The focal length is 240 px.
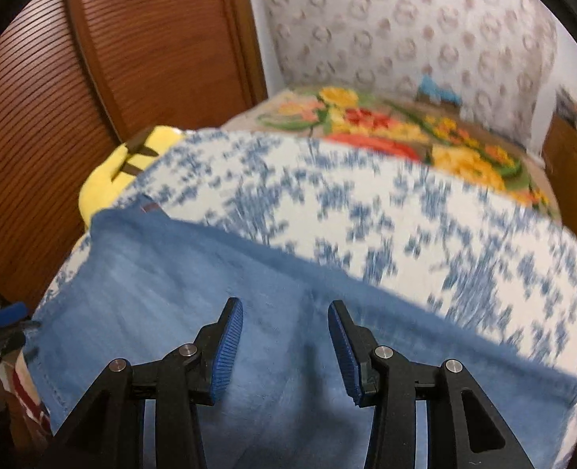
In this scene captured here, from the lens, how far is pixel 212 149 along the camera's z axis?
1.103ft

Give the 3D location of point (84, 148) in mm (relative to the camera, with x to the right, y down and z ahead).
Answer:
(-650, -282, 540)

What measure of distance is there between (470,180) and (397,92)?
128.7 cm

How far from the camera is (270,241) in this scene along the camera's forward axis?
215 millimetres

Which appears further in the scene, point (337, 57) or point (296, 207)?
point (337, 57)

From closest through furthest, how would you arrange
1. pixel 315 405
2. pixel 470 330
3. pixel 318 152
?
pixel 315 405, pixel 470 330, pixel 318 152

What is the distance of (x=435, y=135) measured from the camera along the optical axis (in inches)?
32.04

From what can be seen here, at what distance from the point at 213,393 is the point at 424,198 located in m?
0.251

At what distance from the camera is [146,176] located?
32.5cm

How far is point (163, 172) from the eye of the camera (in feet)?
1.053

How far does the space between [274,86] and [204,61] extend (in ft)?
4.417

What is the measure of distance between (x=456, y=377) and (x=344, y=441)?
0.081 meters

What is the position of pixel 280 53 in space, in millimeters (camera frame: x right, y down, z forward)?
(-63, -1550, 1667)

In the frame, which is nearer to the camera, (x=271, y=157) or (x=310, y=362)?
(x=310, y=362)

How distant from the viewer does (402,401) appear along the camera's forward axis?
0.050 m

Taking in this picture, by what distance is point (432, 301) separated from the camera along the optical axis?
6.33 inches

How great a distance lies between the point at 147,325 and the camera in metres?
0.141

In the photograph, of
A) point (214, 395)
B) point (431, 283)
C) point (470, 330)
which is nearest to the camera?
point (214, 395)

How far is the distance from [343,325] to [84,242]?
352 millimetres

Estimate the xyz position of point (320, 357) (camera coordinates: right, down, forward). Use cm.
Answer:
(1.9, 7.3, 13.1)

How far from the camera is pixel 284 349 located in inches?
5.29

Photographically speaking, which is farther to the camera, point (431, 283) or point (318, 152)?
point (318, 152)

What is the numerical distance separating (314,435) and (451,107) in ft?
5.855
